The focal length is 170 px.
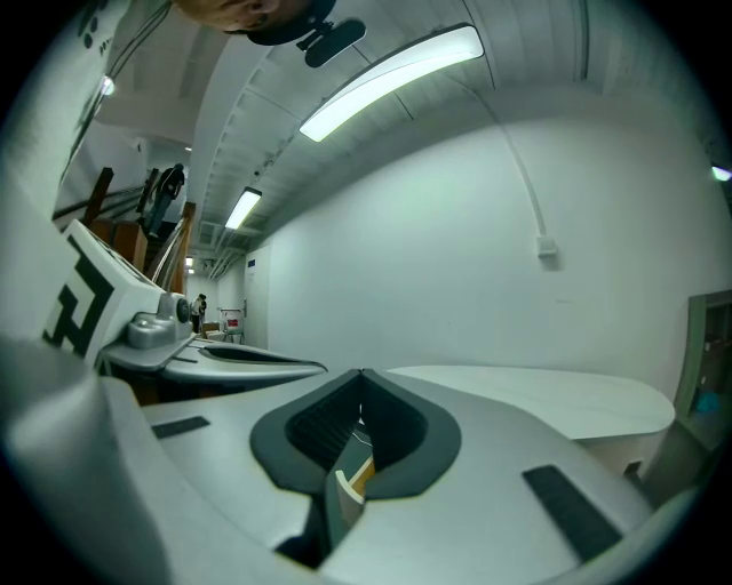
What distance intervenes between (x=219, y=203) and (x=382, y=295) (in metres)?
3.011

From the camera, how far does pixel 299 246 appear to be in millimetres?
1960

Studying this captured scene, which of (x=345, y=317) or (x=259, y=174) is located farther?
(x=259, y=174)

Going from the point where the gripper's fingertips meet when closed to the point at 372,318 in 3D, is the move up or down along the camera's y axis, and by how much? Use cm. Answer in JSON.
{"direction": "down", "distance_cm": 16.1}

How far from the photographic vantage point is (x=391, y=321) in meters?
1.123

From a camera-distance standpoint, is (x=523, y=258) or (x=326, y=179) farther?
(x=326, y=179)

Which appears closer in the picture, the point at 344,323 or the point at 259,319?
the point at 344,323

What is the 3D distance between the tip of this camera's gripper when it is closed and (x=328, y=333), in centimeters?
149.1

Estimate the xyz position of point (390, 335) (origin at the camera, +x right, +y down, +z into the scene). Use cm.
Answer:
(15.9, 31.2, 111.9)

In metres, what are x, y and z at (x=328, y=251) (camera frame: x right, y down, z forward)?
(-0.356, -0.344, 1.585)

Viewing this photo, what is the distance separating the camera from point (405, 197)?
110.8cm

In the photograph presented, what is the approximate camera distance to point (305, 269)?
71.65 inches

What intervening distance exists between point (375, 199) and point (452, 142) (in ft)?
2.290

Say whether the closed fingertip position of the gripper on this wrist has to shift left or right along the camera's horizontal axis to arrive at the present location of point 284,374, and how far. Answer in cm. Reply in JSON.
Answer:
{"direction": "left", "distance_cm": 4.3}

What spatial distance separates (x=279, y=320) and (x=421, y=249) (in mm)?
2021

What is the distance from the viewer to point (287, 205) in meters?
2.344

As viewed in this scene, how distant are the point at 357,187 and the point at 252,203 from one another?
137.2 centimetres

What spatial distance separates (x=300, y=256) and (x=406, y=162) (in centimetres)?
146.1

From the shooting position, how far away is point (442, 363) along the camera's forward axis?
0.891 metres

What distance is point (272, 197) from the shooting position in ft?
7.310

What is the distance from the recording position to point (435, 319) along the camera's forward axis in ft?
3.098

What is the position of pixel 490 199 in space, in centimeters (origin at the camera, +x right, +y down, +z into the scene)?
(67.7, -49.0, 76.9)

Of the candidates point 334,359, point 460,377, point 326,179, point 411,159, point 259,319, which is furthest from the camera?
point 259,319

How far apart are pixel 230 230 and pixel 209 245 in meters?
1.456

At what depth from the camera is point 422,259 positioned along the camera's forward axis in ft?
3.334

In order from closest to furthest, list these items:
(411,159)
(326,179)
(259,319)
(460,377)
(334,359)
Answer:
1. (460,377)
2. (411,159)
3. (334,359)
4. (326,179)
5. (259,319)

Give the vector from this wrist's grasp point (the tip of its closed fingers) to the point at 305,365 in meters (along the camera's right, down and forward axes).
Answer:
(-0.037, 0.003, 0.010)
